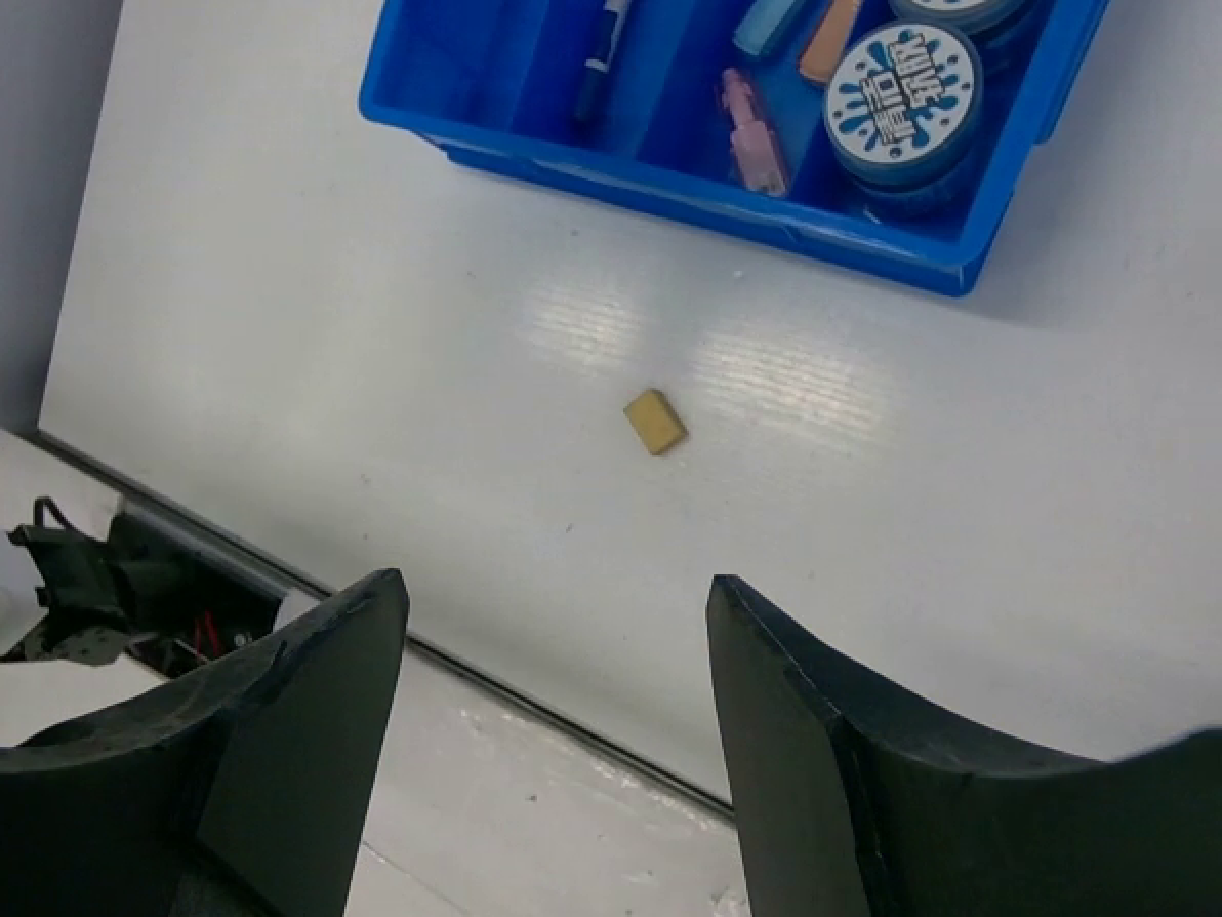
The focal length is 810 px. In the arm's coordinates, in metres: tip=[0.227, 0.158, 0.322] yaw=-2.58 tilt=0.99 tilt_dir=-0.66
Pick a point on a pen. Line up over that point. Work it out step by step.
Pen: pixel (599, 70)
Going straight down, the gripper lands at: (845, 540)
Gap right in the picture ≈ -0.129 m
Gap up in the picture ≈ 0.269 m
Picture right, in the arm's axes = (cos(yaw), sin(yaw)) = (cos(-2.58), sin(-2.58)) = (-0.846, -0.533)
Picture up, in the arm's axes = (-sin(yaw), cos(yaw)) = (0.533, -0.846)
Move = gap right × picture right + gap up × picture up = -0.129 × (-0.846, -0.533) + 0.269 × (0.533, -0.846) = (0.253, -0.159) m
Goal = tip + move = (0.227, 0.158) + (0.253, -0.159) = (0.480, -0.001) m
Length of the move = √(0.253² + (-0.159)²) = 0.299 m
Lined up already (within 0.02 m)? 0.299 ≥ 0.02, so no
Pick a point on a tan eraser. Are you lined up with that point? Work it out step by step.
Tan eraser: pixel (655, 421)
Going straight down, the gripper lands at: (845, 540)
Gap right in the picture ≈ -0.101 m
Gap up in the picture ≈ 0.065 m
Picture right, in the arm's axes = (cos(yaw), sin(yaw)) = (cos(-2.58), sin(-2.58)) = (-0.846, -0.533)
Picture up, in the arm's axes = (-sin(yaw), cos(yaw)) = (0.533, -0.846)
Move = gap right × picture right + gap up × picture up = -0.101 × (-0.846, -0.533) + 0.065 × (0.533, -0.846) = (0.120, -0.001) m
Goal = tip + move = (0.227, 0.158) + (0.120, -0.001) = (0.347, 0.157) m
Length of the move = √(0.120² + (-0.001)²) = 0.120 m
Lined up (within 0.02 m)? 0.120 ≥ 0.02, so no
